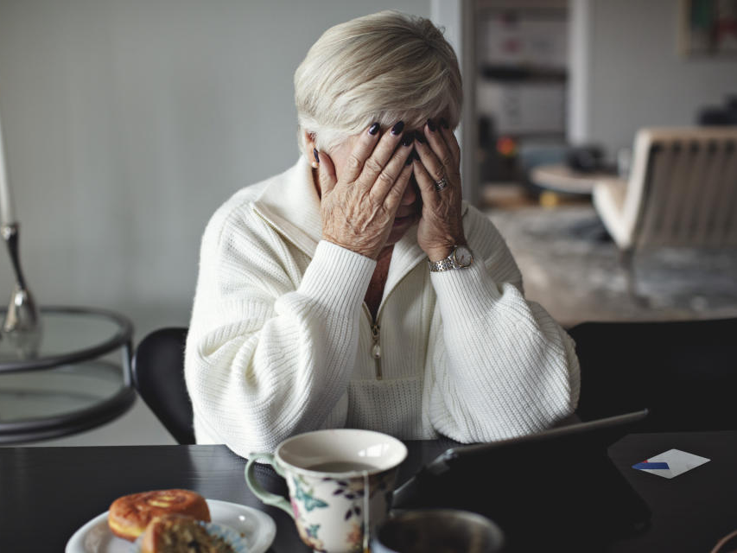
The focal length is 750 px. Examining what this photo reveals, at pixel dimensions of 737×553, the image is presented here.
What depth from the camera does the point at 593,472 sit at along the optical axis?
2.51ft

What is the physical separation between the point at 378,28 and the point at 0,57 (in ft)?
4.71

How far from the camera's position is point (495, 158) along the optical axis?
907 cm

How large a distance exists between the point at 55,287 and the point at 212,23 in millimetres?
877

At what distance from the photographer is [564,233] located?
19.9 ft

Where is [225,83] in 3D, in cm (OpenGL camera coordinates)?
(-38, 51, -198)

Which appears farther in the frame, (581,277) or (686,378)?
(581,277)

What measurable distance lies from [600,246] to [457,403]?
4.81 meters

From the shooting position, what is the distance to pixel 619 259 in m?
4.77

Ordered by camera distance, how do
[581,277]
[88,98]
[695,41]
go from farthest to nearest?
[695,41], [581,277], [88,98]

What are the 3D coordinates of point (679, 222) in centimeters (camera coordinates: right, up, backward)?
(170, 30, -408)

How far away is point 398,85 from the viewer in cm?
98

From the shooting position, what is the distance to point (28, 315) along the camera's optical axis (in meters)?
1.81

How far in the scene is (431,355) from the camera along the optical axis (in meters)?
1.13

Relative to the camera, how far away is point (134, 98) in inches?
79.2

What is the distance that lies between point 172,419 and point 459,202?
1.81 feet

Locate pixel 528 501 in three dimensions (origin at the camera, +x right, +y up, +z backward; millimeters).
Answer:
(151, -213, -706)

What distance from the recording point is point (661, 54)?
805 centimetres

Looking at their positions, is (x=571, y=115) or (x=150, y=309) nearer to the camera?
(x=150, y=309)

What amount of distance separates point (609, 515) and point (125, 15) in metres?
1.78

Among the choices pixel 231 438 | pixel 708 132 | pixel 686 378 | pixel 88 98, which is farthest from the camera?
pixel 708 132

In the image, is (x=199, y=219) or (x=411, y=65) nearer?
(x=411, y=65)

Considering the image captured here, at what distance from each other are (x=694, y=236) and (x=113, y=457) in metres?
3.90
